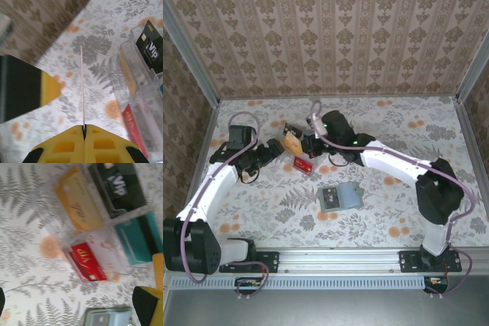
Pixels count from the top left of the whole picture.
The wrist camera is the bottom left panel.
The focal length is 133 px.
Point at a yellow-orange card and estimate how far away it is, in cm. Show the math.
Location: (80, 200)
Edges: (64, 173), (90, 230)
Span in the image = sqrt((90 - 64)**2 + (230 - 173)**2) = 63 px
Physical span ~ 9.2 cm
Depth = focal length * physical span / span in the image = 133 * 9.2 / 63 = 19.4 cm
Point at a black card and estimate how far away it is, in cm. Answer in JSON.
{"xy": [119, 186], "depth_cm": 18.7}
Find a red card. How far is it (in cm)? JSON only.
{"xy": [88, 263], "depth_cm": 23.8}
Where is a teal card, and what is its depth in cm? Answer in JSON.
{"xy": [139, 237], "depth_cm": 21.1}
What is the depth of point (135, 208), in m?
0.194
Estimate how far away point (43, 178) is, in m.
0.226
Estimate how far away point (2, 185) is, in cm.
19.7
